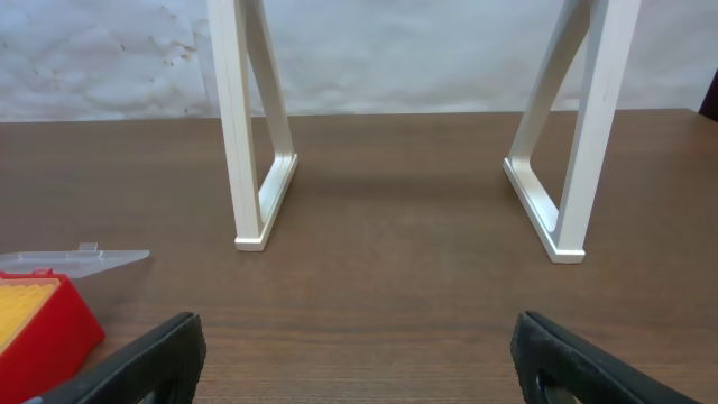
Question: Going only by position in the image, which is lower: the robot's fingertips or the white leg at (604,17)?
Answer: the robot's fingertips

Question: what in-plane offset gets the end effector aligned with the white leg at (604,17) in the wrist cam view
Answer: right 16.1 cm, up 6.9 cm

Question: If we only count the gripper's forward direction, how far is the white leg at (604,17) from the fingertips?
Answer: around 20.3 cm

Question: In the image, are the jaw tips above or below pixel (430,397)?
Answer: above

